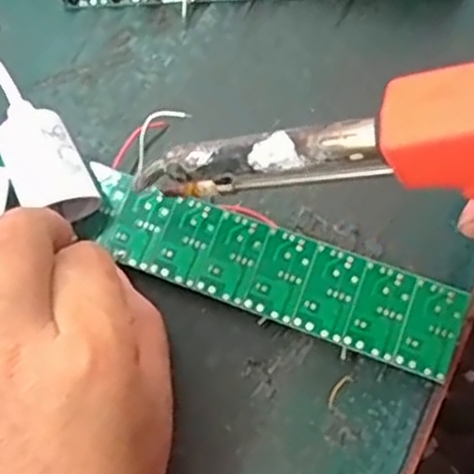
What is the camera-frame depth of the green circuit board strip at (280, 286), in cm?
30.9
